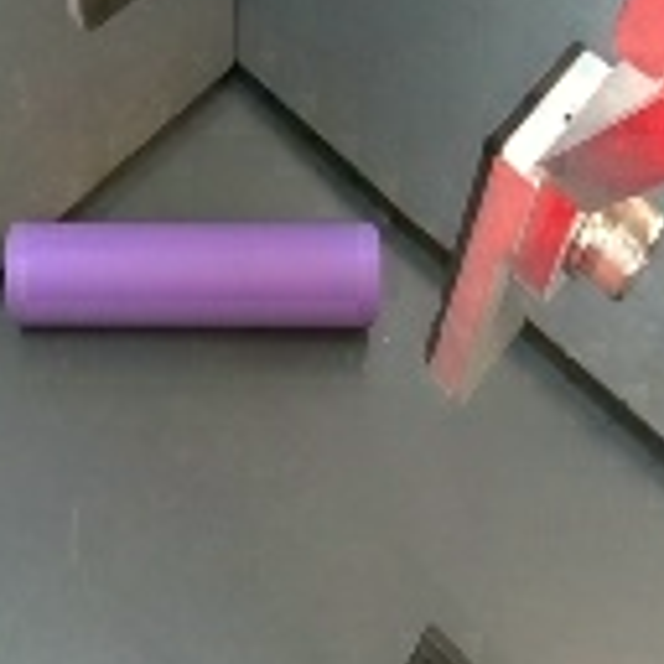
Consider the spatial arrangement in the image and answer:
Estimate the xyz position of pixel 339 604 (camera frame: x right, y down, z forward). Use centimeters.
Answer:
(0.2, 7.3, 29.7)

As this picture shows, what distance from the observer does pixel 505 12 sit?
35.4 cm

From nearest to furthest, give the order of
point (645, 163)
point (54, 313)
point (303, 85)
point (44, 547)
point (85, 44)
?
point (645, 163), point (44, 547), point (54, 313), point (85, 44), point (303, 85)

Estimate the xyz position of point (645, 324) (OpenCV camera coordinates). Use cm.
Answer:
(12.0, -0.3, 33.4)

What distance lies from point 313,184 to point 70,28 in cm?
12.4

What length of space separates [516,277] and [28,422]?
0.239 metres

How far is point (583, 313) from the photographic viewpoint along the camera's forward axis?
342 millimetres

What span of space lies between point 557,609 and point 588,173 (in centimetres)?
22.0

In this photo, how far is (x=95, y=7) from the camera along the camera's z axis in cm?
16.5

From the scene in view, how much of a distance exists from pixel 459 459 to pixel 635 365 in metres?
0.074

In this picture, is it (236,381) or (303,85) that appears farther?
(303,85)

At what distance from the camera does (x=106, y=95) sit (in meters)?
0.359

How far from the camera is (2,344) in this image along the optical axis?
1.068ft

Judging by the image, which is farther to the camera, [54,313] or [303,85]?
[303,85]

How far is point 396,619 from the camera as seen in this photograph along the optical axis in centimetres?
29.7

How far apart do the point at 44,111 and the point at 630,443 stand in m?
0.265

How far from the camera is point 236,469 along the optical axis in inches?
12.41

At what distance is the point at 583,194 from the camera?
4.46 inches

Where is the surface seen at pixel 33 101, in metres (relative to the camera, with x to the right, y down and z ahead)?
(-0.129, -0.075, 0.337)

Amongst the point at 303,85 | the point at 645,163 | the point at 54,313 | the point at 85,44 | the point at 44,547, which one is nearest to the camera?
the point at 645,163

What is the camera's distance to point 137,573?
291 mm

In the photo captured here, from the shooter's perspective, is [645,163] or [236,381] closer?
[645,163]
